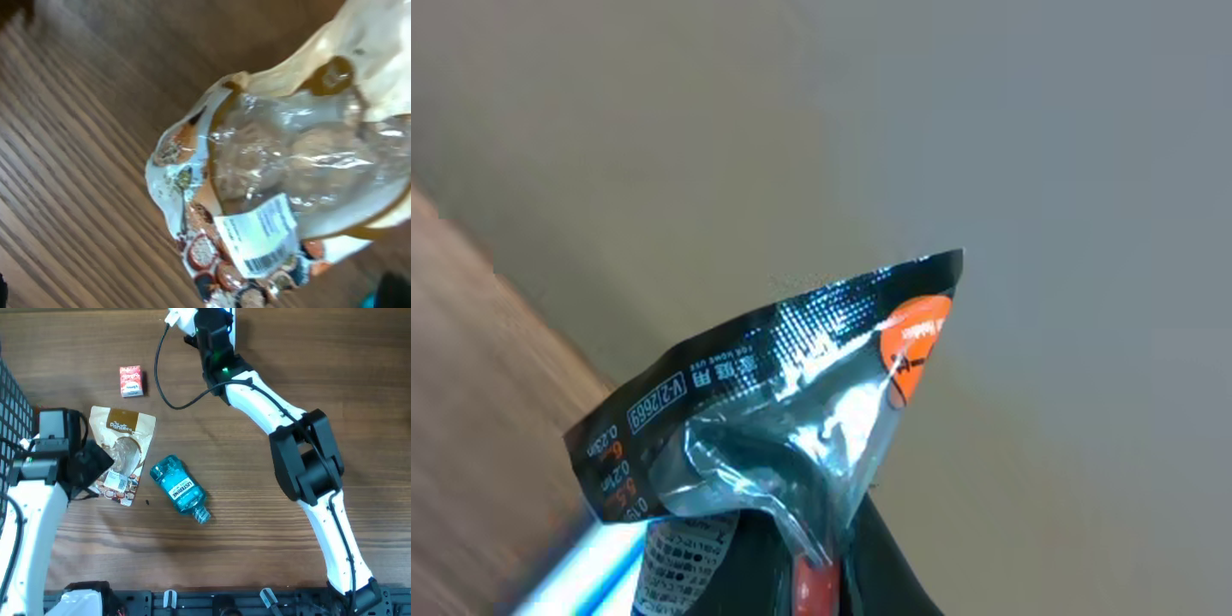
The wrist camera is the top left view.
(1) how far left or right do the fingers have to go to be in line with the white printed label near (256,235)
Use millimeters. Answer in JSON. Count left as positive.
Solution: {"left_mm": -36}
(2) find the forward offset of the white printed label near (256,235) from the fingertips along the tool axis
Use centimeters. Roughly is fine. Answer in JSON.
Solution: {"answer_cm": 9}
